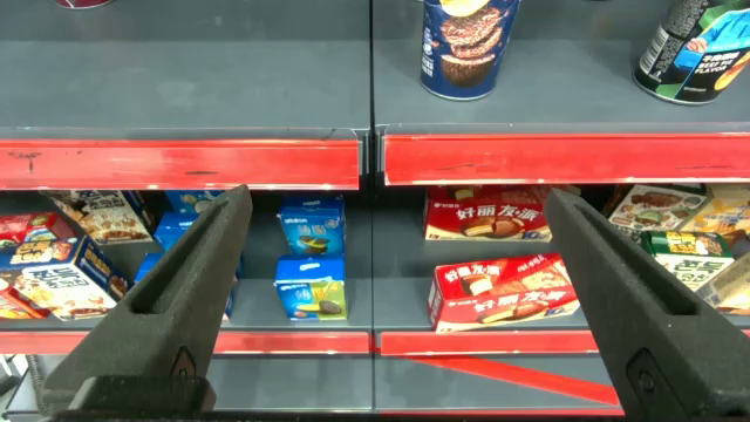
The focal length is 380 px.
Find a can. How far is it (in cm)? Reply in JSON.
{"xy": [466, 24], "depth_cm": 25.0}
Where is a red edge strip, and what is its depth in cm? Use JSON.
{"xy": [540, 157], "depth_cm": 27.7}
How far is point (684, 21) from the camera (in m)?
0.250
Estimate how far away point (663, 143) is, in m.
0.272
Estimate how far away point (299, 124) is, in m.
0.281
